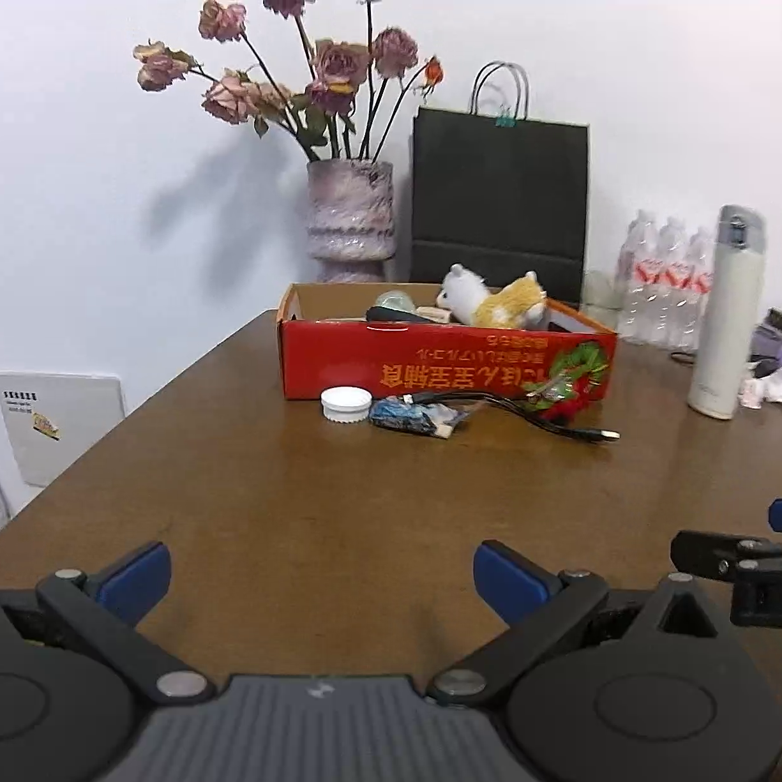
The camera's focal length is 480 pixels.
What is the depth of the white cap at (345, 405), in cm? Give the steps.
Actual size ≈ 3.9 cm
Edges: (321, 405), (371, 405)
Apparent size = 371 - 321 = 50 px
Distance = focal length × actual size / apparent size = 480 × 3.9 / 50 = 37.4 cm
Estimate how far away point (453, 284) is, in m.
0.556
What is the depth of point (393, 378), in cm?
40.6
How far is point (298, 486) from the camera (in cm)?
29.6
